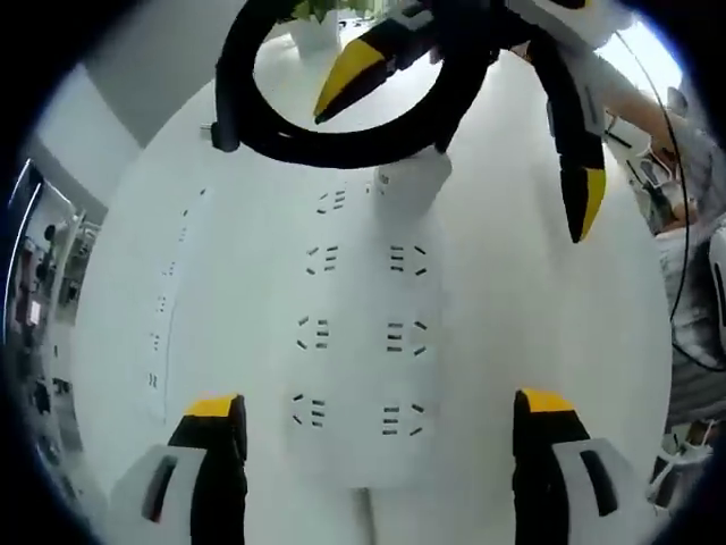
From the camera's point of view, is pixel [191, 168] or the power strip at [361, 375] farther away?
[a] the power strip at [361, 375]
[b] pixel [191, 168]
b
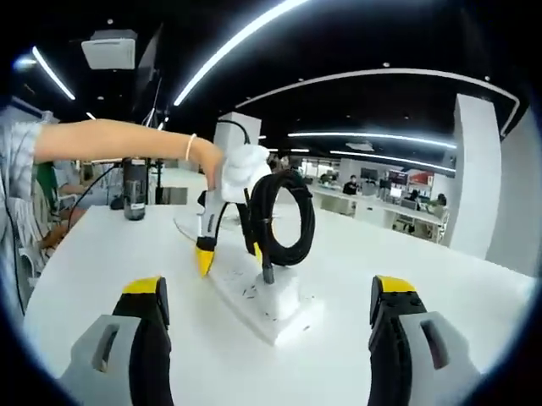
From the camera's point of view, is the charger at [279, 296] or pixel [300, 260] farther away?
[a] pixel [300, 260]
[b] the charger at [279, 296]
a
